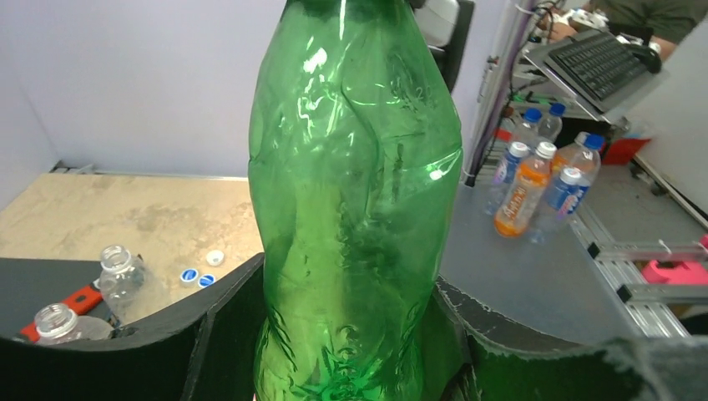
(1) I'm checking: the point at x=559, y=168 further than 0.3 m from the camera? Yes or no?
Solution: Yes.
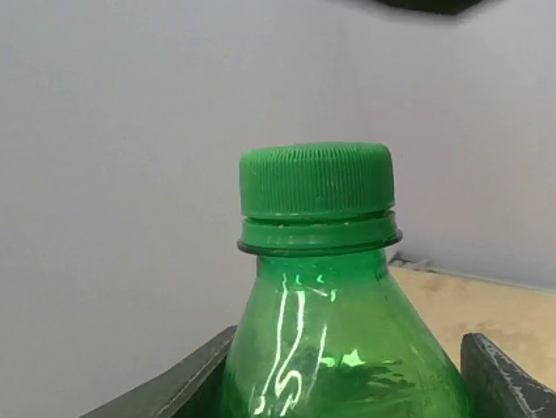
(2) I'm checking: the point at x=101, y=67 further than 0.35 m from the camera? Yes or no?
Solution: Yes.
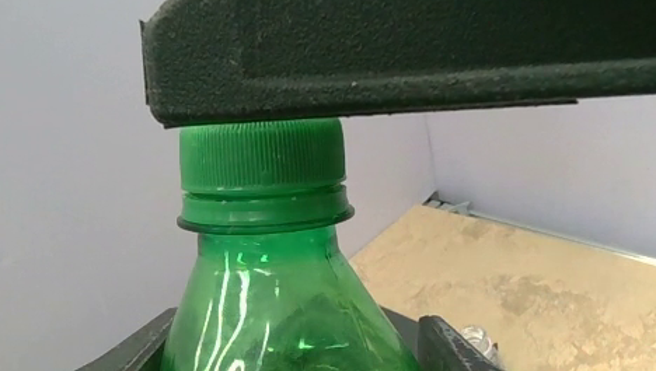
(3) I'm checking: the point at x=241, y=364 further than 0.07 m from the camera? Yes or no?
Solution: Yes.
